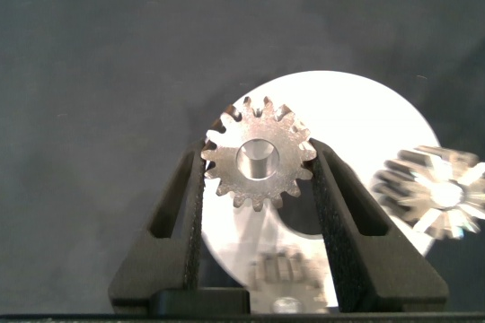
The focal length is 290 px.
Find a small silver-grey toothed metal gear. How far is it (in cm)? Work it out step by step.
Position in the image: (251, 144)
Edge pixels: (217, 122), (299, 189)
Apparent size = sqrt((299 - 217)^2 + (189 - 122)^2) = 106 px
Real size ≈ 3.9 cm
Depth = focal length * real size / apparent size = 290 * 3.9 / 106 = 10.7 cm
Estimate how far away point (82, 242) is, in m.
0.184
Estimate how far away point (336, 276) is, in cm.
8.9
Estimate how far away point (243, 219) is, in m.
0.166
